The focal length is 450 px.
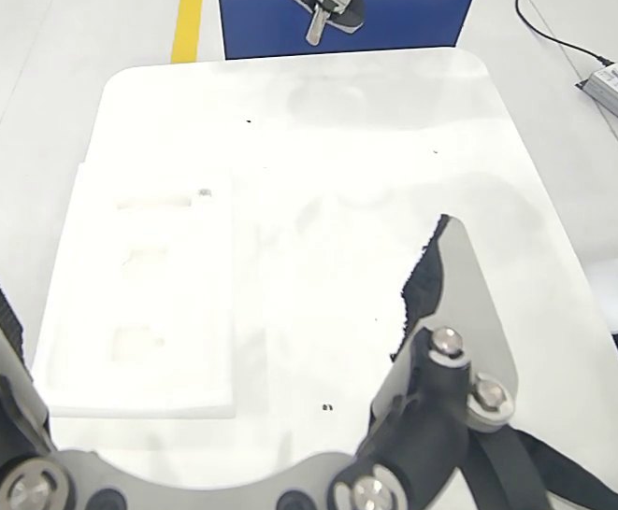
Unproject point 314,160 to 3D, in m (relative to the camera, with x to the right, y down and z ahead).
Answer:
(0.008, -0.127, 0.607)

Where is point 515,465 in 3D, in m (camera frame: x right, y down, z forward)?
(0.034, 0.035, 0.087)

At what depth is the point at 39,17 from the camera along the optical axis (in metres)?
1.641

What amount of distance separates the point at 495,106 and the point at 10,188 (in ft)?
4.312

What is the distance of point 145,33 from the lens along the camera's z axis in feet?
5.297

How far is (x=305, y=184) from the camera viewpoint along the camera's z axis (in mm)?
587

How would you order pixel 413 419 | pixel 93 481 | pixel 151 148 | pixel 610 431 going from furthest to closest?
pixel 151 148
pixel 610 431
pixel 413 419
pixel 93 481

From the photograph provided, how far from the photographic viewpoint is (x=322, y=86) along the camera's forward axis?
67.6 cm

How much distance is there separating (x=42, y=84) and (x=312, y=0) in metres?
1.618

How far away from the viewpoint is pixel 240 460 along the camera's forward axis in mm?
430

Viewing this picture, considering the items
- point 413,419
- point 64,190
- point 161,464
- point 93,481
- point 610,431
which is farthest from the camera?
point 64,190

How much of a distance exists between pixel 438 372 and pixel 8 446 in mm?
73

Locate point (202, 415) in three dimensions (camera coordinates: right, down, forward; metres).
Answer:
(-0.102, 0.155, 0.438)

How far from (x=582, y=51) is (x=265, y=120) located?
154.1cm

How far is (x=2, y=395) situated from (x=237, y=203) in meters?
0.509

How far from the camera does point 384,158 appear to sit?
61.6 centimetres

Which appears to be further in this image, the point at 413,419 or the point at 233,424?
the point at 233,424

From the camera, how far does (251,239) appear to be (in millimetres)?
544

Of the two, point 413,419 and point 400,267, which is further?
point 400,267

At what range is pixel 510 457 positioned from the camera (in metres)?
0.088

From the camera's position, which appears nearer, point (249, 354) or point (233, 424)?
point (233, 424)

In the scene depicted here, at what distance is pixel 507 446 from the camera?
0.295 feet

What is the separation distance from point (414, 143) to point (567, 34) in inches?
58.94
